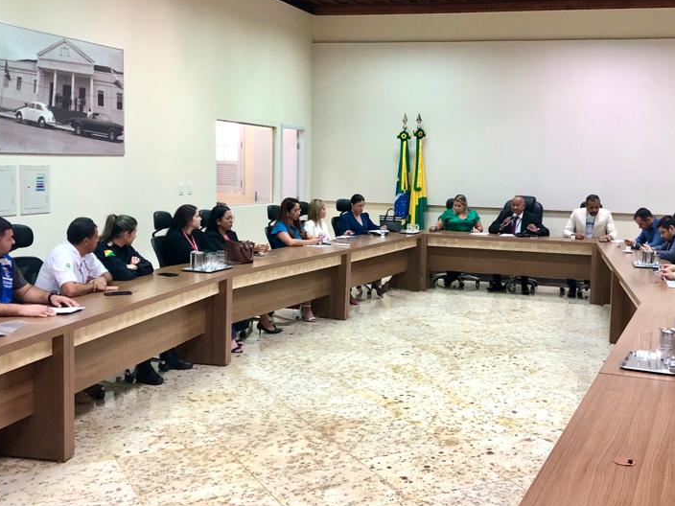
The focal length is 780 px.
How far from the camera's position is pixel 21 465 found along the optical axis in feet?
12.2

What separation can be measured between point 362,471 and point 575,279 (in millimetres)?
5554

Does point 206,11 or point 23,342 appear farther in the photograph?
point 206,11

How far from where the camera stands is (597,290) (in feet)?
26.9

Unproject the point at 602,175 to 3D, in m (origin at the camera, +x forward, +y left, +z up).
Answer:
(9.78, -3.39, 0.99)

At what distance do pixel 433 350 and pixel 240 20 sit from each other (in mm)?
4833

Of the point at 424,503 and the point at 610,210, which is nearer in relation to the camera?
the point at 424,503

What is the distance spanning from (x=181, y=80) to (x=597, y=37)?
522 cm

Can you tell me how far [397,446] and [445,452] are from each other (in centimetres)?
25

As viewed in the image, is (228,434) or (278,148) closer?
(228,434)

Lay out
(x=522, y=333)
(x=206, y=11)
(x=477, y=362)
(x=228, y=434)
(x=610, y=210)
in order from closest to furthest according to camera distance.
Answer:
(x=228, y=434) → (x=477, y=362) → (x=522, y=333) → (x=206, y=11) → (x=610, y=210)

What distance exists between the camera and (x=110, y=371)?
4.33 m

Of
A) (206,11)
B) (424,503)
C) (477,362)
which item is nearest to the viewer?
(424,503)

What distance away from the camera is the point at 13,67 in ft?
19.1

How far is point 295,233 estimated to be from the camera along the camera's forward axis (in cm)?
746

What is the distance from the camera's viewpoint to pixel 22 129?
19.3ft

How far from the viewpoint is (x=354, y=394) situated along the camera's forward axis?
15.8 ft

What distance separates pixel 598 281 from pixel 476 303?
1.35 m

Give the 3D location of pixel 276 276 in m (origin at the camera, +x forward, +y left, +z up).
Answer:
(6.03, 0.46, -0.18)

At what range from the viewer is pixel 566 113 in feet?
32.4

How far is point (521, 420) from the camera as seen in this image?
14.2ft

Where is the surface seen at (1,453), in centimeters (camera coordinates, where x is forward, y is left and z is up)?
(381, 158, -95)

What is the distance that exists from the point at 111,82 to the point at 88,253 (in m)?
2.71
